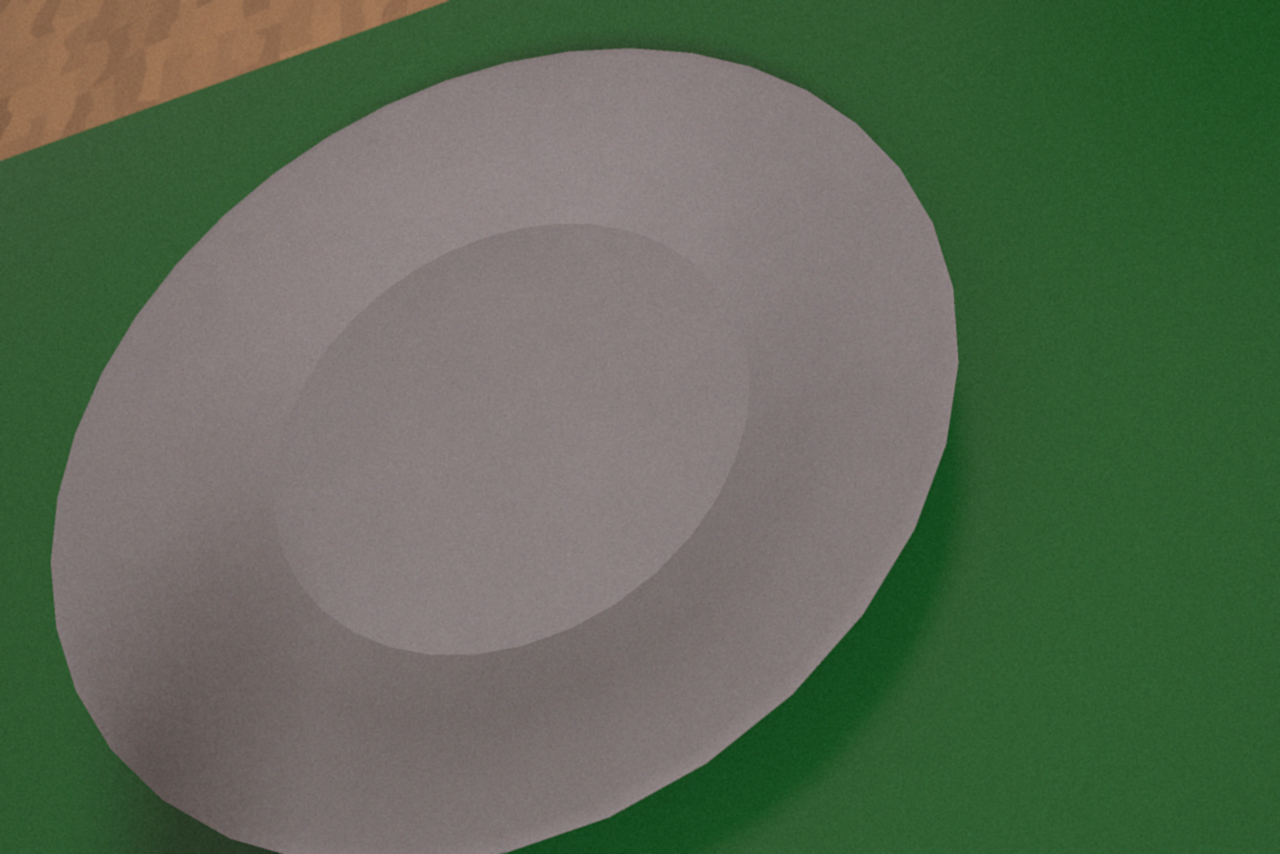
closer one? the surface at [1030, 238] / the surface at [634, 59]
surface at [1030, 238]
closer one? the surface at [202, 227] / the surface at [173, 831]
surface at [173, 831]
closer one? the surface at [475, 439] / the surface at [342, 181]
surface at [475, 439]
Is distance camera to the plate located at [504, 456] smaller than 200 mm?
no
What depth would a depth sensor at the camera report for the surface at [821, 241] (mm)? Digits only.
237
